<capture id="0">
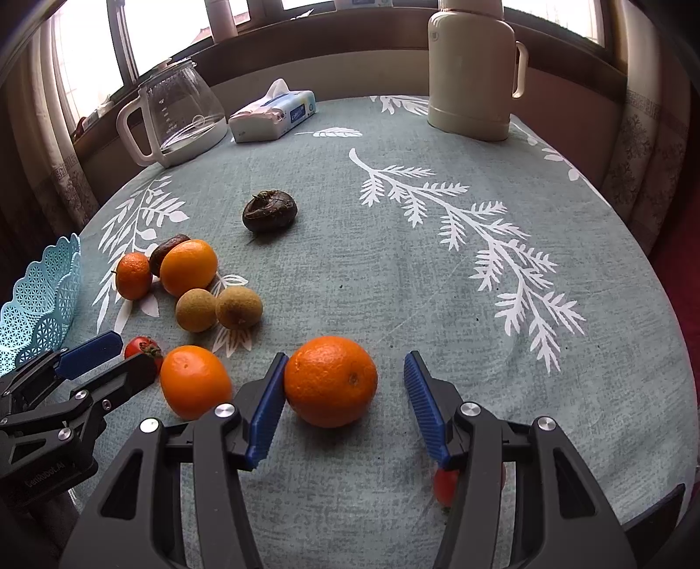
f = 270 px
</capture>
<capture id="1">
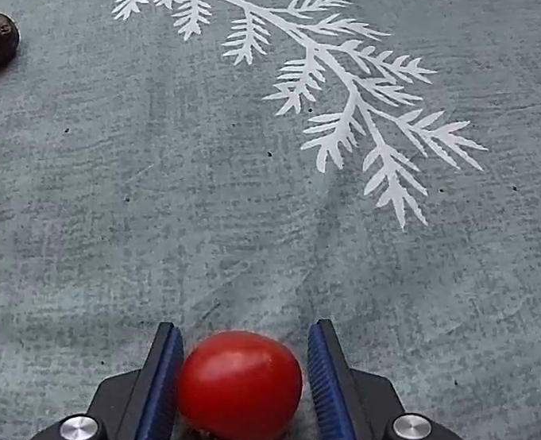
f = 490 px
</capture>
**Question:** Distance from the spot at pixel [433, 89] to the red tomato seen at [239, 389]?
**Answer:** 5.8 inches

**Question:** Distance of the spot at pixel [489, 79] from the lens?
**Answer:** 7.6 inches

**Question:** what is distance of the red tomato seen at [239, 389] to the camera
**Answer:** 3.9 inches

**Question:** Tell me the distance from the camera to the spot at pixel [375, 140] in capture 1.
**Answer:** 6.7 inches

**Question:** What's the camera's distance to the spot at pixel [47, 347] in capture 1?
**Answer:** 5.0 inches

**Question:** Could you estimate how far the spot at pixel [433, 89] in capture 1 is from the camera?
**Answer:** 7.5 inches

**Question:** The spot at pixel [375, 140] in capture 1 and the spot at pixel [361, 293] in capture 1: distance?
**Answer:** 2.4 inches

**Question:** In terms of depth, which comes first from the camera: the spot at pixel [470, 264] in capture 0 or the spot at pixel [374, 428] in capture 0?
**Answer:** the spot at pixel [374, 428] in capture 0

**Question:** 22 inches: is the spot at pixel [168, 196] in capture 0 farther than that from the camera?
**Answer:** no

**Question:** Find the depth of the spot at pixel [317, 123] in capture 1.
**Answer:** 6.9 inches

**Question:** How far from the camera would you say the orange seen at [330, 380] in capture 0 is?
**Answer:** 3.8 inches

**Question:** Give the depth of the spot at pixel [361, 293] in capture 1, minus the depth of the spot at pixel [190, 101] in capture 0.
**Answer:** -7.7 inches

